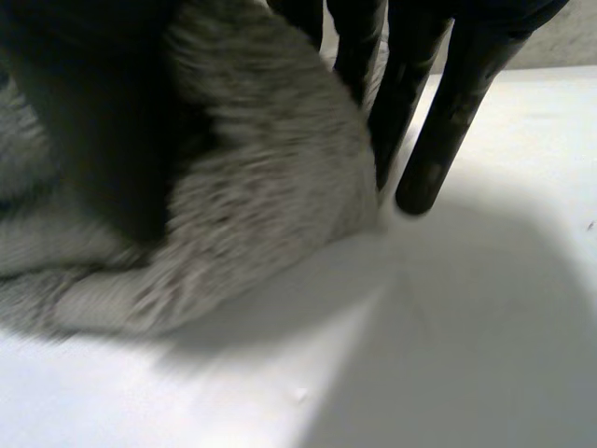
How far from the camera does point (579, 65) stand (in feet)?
1.66

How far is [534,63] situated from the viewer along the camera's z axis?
20.84 inches

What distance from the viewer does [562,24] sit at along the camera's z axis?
0.49 m

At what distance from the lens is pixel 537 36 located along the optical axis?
0.51 m
